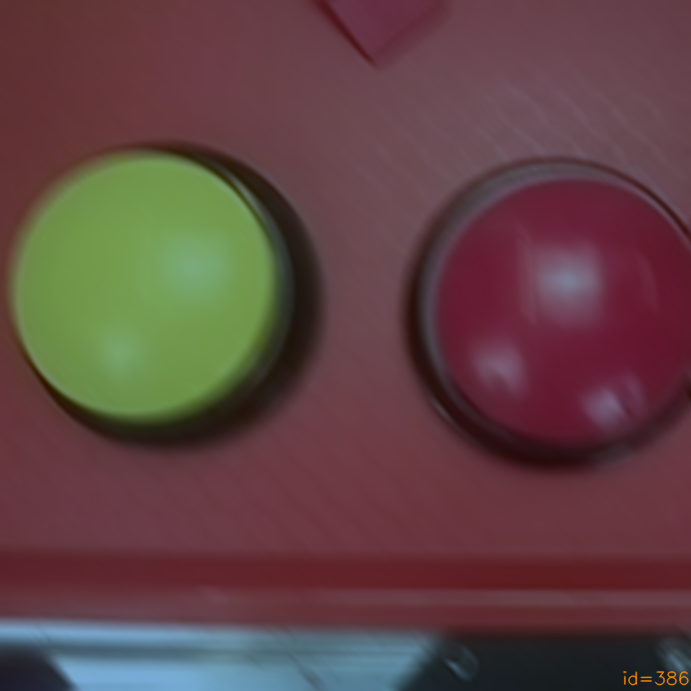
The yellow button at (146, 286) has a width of 7.1 cm.
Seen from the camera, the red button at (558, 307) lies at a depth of 26.1 cm.
